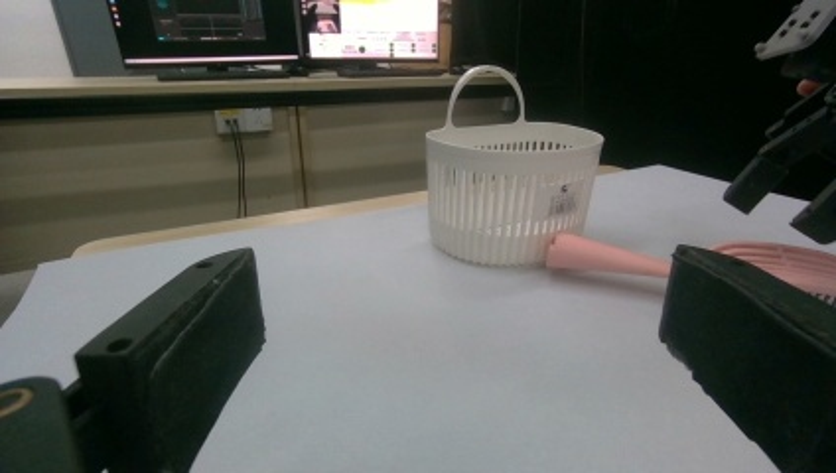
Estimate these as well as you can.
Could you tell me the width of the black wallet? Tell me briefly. This image doesn't seem to have a black wallet in it.
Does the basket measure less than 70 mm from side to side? Nope.
